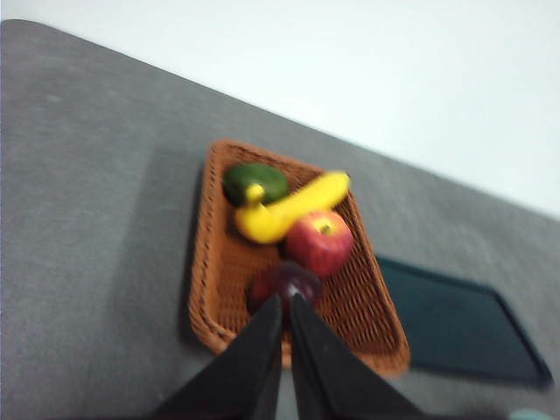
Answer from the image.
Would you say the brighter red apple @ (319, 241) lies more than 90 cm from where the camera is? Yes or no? no
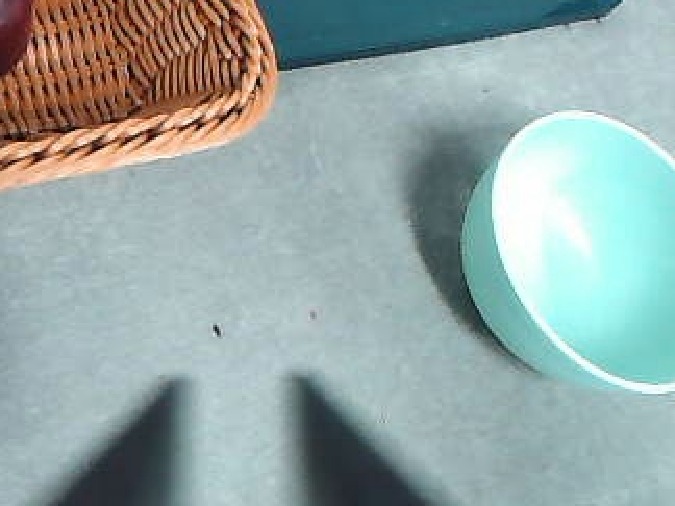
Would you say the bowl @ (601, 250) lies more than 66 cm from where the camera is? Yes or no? no
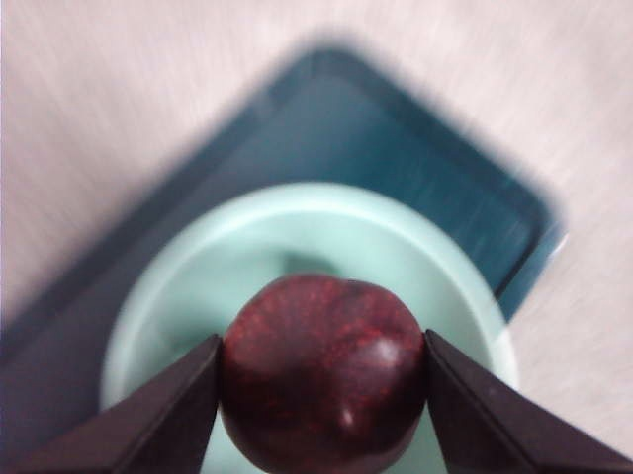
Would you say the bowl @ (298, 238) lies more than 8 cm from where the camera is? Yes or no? yes
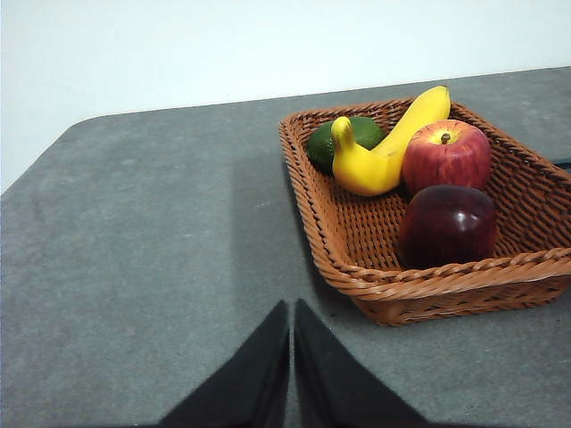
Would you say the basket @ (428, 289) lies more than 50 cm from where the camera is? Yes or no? no
